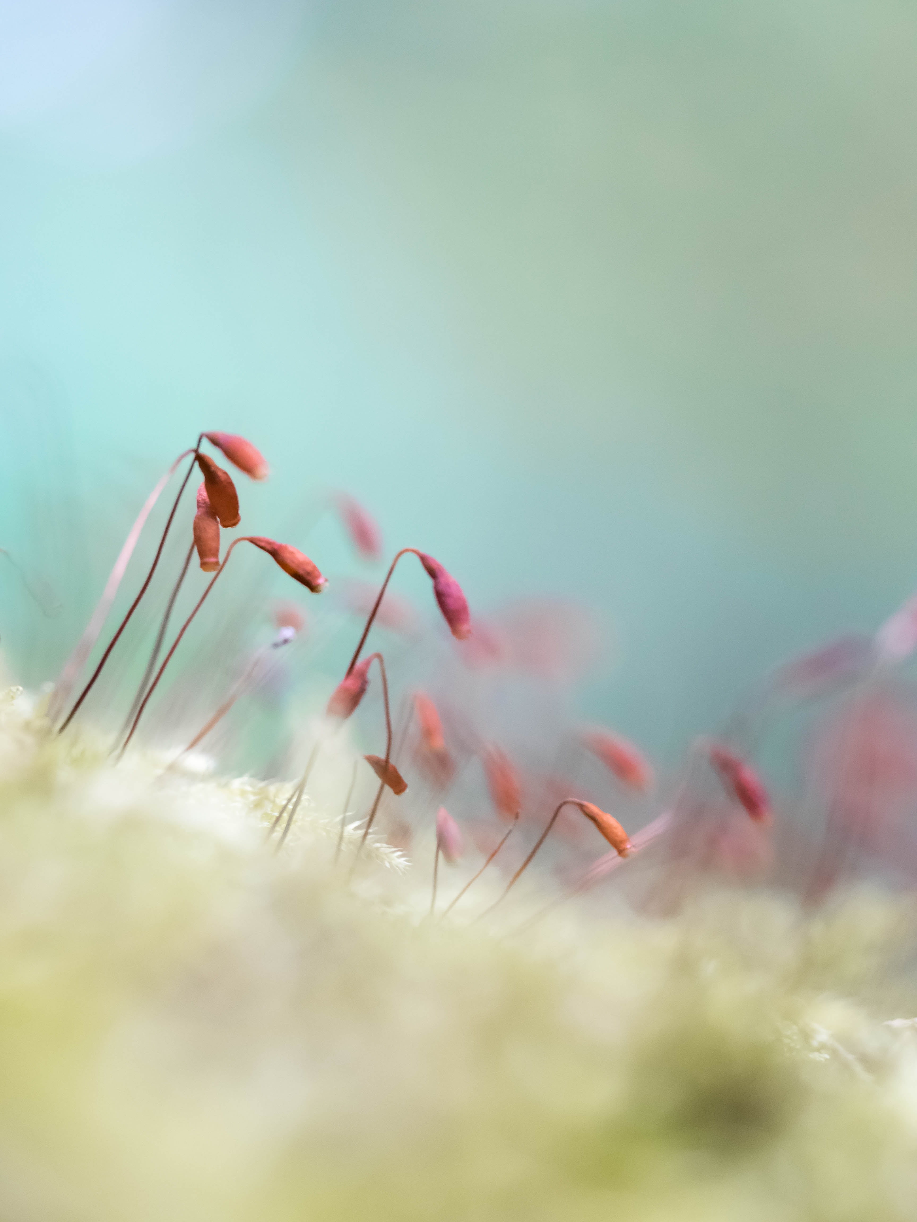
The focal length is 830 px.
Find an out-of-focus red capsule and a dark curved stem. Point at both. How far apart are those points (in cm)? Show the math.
Out-of-focus red capsule: at (449, 598), depth ≈ 3.3 cm
Dark curved stem: at (138, 597), depth ≈ 2.9 cm
Gap across the image ≈ 1.1 cm
Depth gap = 3.3 - 2.9 = 0.4 cm
Straight-line distance = √(gap across the image² + depth gap²) = √(1.1² + 0.4²) = 1.2 cm
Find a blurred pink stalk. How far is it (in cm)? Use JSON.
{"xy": [107, 599], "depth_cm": 3.5}
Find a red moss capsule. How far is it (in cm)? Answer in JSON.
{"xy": [207, 533], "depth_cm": 3.0}
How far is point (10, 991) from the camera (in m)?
0.01
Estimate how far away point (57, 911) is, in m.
0.02
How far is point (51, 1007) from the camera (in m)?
0.01
